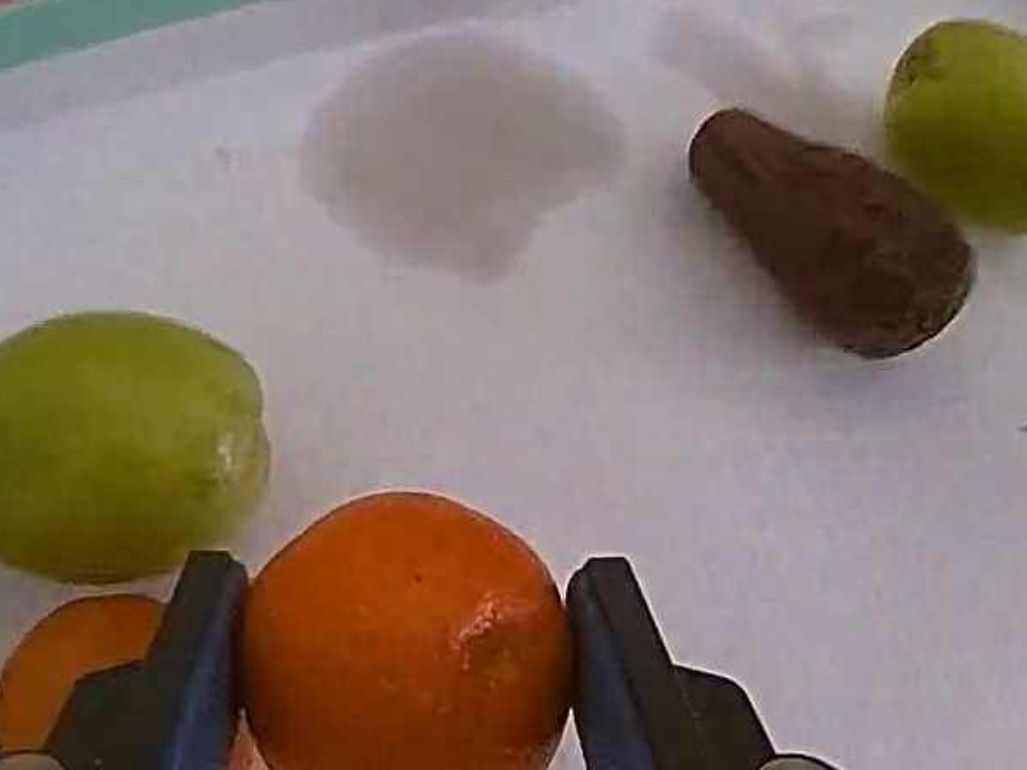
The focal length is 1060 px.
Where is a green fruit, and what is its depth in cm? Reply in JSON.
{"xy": [95, 446], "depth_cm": 13.3}
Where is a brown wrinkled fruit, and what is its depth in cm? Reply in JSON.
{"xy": [832, 232], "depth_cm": 16.7}
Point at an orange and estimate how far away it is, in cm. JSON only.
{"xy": [403, 666], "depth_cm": 9.8}
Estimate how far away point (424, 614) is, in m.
0.100
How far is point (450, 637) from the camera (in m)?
0.099
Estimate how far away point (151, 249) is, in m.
0.180
